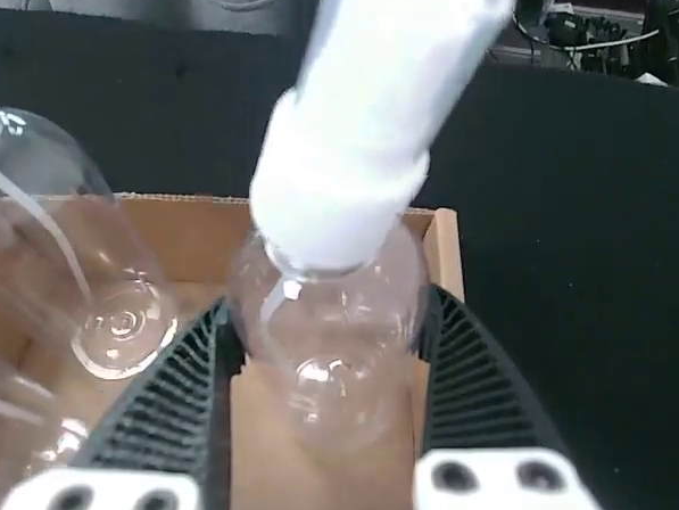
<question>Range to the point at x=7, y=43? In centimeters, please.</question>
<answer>28.7 centimeters</answer>
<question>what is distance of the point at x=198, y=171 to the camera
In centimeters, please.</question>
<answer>23.5 centimeters</answer>
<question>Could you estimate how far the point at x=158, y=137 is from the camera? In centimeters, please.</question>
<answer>24.6 centimeters</answer>
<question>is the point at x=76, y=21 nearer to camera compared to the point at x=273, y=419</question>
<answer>No</answer>
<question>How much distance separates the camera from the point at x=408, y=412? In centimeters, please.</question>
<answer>17.3 centimeters</answer>
